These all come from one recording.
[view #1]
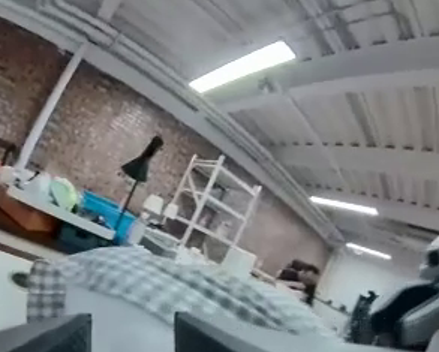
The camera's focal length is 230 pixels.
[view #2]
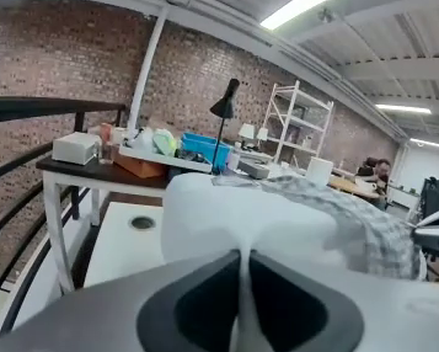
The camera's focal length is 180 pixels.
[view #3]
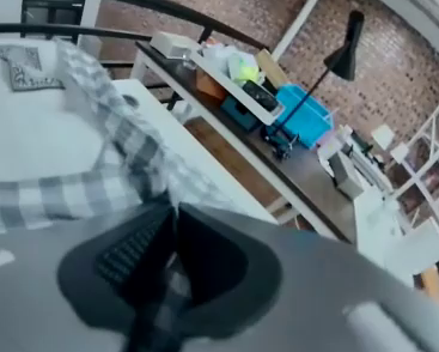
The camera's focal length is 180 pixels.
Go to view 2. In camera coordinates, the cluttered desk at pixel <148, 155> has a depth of 2.3 feet.
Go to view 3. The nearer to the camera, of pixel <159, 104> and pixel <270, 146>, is pixel <159, 104>.
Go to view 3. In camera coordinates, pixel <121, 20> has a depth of 10.3 feet.
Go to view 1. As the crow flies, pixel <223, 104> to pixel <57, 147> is 7.4 feet.
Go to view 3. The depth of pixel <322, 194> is 2.1 feet.
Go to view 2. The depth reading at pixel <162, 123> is 3.7 feet.
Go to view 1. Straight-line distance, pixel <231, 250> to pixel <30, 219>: 3.3 feet.
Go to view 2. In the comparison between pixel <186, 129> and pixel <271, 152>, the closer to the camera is pixel <186, 129>.
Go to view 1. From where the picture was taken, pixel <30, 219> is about 1.7 feet away.
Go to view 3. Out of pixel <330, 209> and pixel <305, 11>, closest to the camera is pixel <330, 209>.
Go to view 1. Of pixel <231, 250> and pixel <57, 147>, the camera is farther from pixel <57, 147>.
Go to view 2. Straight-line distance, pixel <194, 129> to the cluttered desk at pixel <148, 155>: 7.7 feet.
